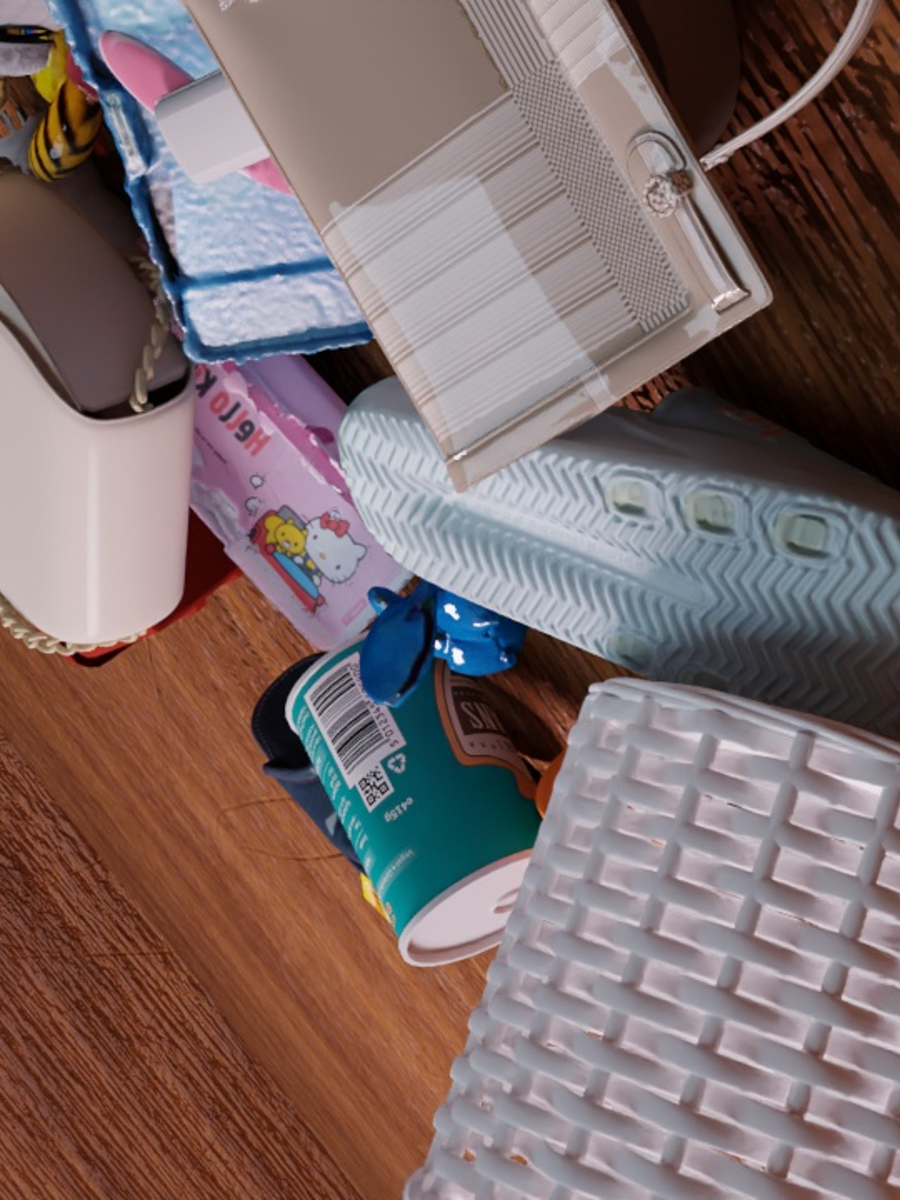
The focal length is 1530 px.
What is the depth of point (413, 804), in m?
0.73
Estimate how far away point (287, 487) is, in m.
0.70
